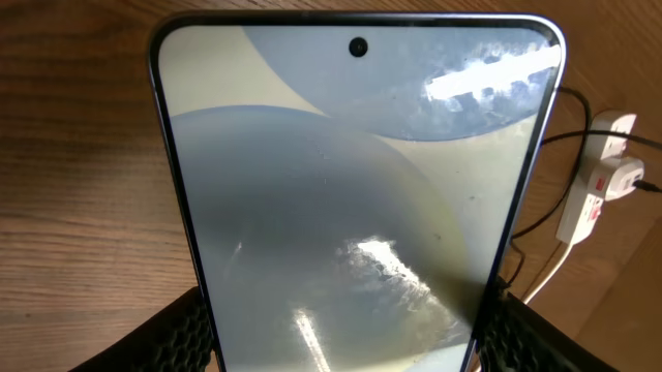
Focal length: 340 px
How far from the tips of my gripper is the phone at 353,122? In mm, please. The gap from the gripper tips to the phone at 353,122 is around 55 millimetres.
